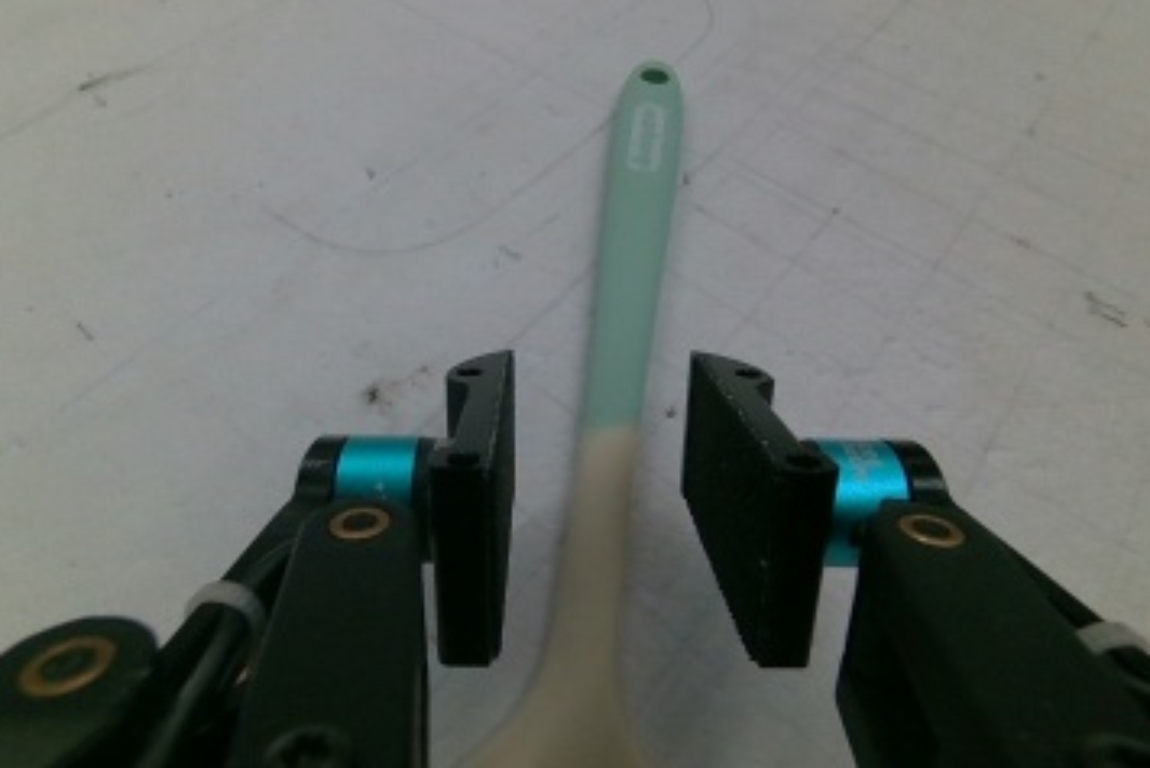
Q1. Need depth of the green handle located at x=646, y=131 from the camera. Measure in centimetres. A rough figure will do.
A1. 16

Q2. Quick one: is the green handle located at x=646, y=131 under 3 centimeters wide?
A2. yep

